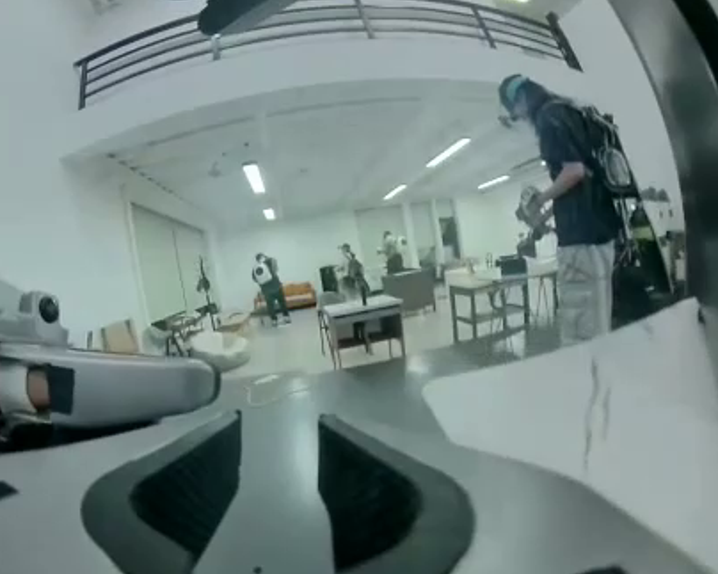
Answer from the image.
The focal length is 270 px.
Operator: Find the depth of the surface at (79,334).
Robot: 1.53 metres
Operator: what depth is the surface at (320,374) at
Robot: 2.19 metres
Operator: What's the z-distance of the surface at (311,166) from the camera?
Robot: 4.32 metres
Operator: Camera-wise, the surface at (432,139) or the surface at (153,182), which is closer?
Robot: the surface at (153,182)
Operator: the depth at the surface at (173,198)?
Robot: 3.87 metres
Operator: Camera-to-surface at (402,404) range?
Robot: 1.60 metres
